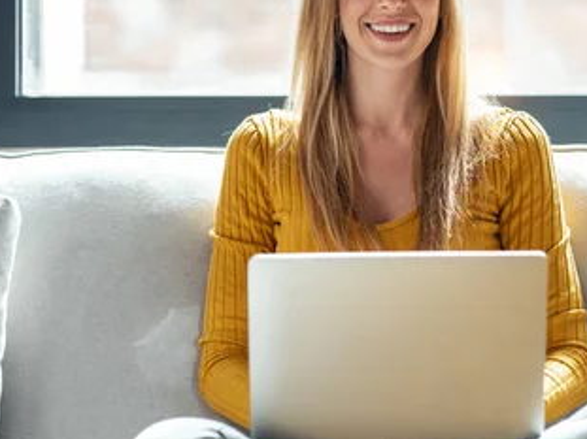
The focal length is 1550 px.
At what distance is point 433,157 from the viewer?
2.27m

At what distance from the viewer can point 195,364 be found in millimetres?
2195

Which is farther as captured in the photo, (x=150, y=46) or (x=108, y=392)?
(x=150, y=46)

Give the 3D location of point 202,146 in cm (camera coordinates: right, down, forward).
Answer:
(-17, -13, 284)

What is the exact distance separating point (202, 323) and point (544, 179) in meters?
0.54

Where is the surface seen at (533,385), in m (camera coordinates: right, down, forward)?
(0.26, 0.18, 1.69)

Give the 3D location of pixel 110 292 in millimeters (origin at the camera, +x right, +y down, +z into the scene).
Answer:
(-262, 106, 2234)

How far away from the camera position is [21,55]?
9.50 feet

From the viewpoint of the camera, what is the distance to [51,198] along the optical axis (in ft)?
7.60

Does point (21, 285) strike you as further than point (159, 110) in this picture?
No

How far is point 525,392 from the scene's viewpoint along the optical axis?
1685mm

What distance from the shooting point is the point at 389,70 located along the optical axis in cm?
237

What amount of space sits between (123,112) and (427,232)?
852 mm

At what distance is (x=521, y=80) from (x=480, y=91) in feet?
0.33

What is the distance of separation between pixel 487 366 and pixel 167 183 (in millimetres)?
804

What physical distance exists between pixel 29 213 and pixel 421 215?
1.90ft

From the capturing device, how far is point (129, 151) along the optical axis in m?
2.41

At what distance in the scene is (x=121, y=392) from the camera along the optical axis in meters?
2.19

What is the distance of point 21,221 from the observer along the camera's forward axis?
230 cm

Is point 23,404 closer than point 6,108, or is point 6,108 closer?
point 23,404

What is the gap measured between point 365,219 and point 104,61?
89 cm
